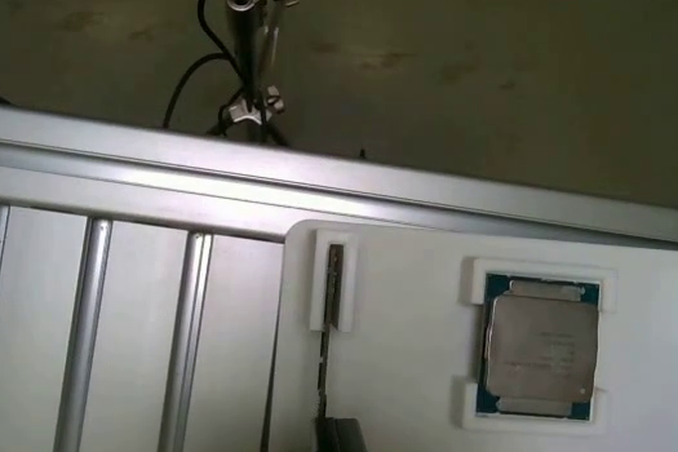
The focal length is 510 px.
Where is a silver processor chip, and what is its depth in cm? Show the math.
Location: (541, 341)
Endpoints: (534, 411), (547, 294)
Apparent size = √((547 − 534)² + (411 − 294)²) = 118 px
Physical size ≈ 4.4 cm
Distance from the camera = focal length × physical size ÷ apparent size = 510 × 4.4 ÷ 118 = 19.0 cm
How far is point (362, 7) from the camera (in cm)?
111.7
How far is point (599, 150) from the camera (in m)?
1.132
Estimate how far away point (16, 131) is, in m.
0.199
